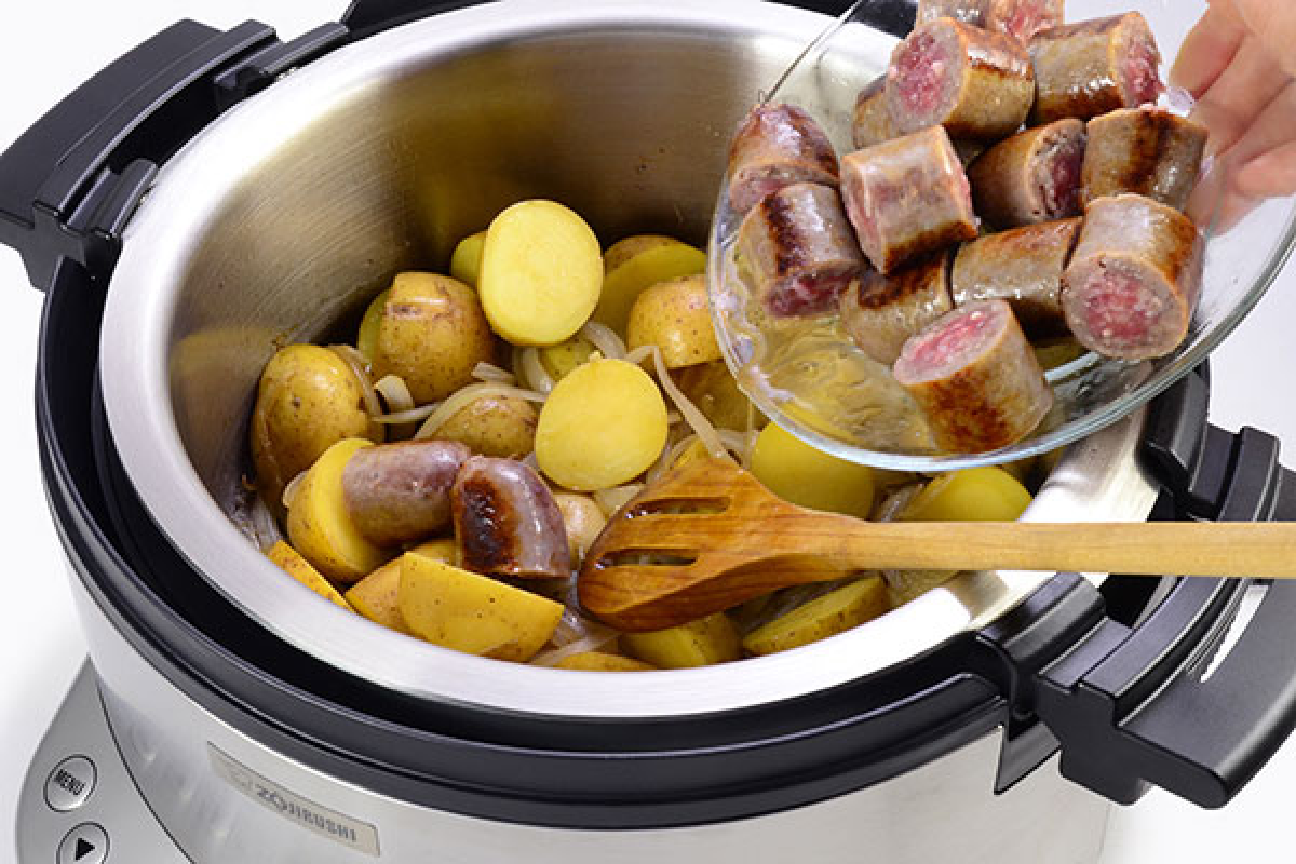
Report the depth value at the yellow potato half located at [474, 612]. A rough figure will do. Reply in plain English.
Along the camera's viewing axis, the yellow potato half located at [474, 612] is 684mm out.
Tell which is farther away: pixel [227, 450] or the sliced sausage round located at [1132, 277]. Reply in plain English.
Out of pixel [227, 450] and the sliced sausage round located at [1132, 277], the one further from the camera is pixel [227, 450].
How far is it from pixel [811, 199] over to the yellow potato half located at [474, 612]? A rough figure will do. Reply in plain English.
From pixel [811, 199] to the yellow potato half located at [474, 612] it is 154mm.
From where this photo was taken, how far away is pixel [469, 165]? A rough figure will do. Reply in plain English.
The distance from the camera to pixel [469, 165] is 838mm.
